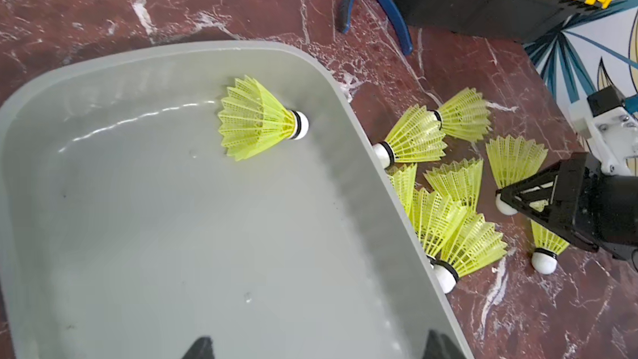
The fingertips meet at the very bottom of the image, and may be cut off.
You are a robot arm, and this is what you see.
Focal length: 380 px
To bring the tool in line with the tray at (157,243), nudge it left.
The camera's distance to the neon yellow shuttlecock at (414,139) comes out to 0.401 m.
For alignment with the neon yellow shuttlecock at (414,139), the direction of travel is right.
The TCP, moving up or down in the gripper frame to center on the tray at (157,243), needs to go 0.106 m down.
